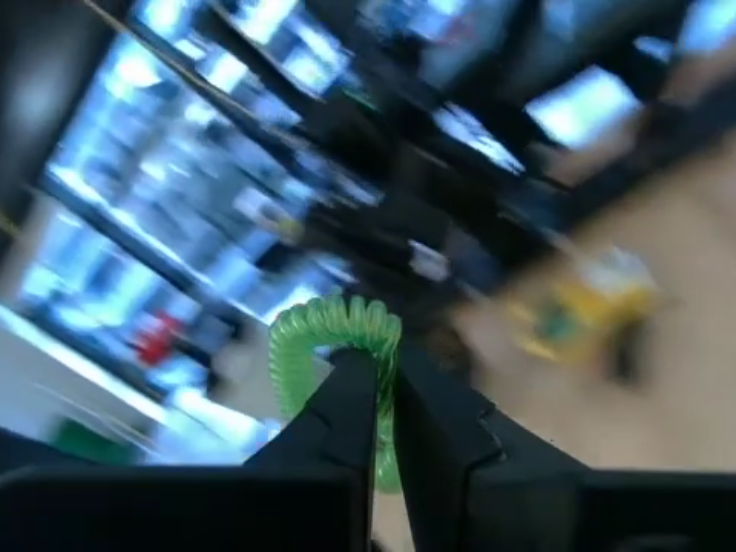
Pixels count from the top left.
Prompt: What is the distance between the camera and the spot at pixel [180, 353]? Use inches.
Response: 99.5 inches.

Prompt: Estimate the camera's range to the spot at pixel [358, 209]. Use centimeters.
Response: 39.7 centimeters.

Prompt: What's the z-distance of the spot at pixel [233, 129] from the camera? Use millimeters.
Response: 3345 millimeters.

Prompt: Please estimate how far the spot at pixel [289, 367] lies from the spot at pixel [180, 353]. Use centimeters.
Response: 263.8 centimeters.

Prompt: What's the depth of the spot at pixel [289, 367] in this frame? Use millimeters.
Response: 105 millimeters.

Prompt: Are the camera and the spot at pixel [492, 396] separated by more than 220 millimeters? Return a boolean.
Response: True

